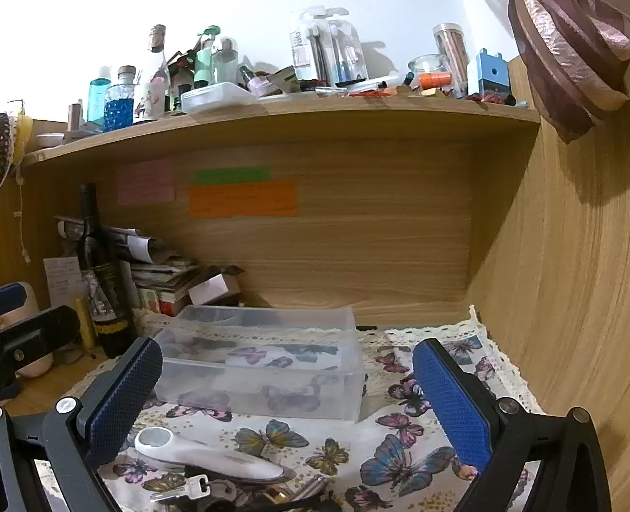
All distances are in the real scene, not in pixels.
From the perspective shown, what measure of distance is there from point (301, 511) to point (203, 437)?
140mm

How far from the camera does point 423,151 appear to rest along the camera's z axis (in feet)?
1.56

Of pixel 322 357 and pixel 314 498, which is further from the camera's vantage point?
pixel 322 357

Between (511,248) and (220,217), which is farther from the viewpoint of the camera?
(220,217)

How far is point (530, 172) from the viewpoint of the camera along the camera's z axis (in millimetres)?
294

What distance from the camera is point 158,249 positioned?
0.52m

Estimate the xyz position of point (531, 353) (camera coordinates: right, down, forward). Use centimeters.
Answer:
(26.9, 11.7, 28.4)

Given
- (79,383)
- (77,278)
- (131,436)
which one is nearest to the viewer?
(131,436)

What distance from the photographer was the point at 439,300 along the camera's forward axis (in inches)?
21.23

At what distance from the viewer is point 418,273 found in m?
0.53

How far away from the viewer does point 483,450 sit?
0.06 metres

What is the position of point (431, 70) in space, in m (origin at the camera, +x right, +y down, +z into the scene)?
(0.170, -0.260, 0.342)

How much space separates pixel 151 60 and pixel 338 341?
52.8cm

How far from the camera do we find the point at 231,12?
17.63 inches

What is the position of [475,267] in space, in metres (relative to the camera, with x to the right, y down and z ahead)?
(0.286, 0.020, 0.478)

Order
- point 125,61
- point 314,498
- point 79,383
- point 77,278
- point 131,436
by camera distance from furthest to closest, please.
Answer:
point 125,61 > point 77,278 > point 79,383 > point 131,436 > point 314,498

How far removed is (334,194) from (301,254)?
122 millimetres

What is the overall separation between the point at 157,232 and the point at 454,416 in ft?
1.98

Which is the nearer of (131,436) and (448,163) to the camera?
(131,436)

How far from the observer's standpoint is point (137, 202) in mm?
535

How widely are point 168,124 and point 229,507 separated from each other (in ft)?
1.28

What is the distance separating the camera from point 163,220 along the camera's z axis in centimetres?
54.1

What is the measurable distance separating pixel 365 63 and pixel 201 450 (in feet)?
2.03
